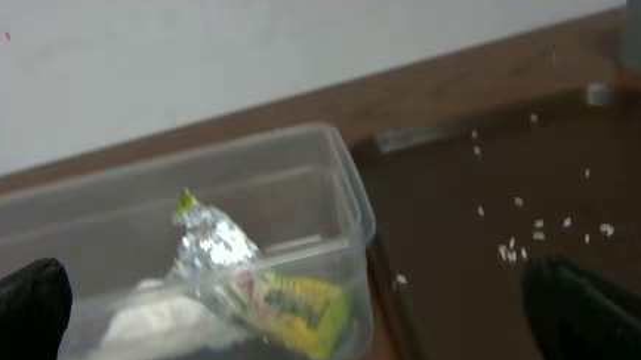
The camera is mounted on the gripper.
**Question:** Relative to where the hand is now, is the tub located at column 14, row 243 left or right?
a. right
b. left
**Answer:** b. left

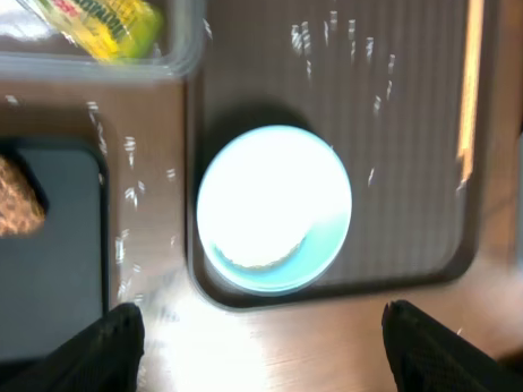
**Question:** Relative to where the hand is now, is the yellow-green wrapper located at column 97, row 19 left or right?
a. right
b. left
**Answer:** b. left

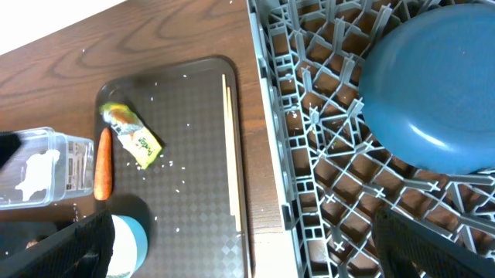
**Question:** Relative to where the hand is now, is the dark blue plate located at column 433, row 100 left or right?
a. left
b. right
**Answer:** b. right

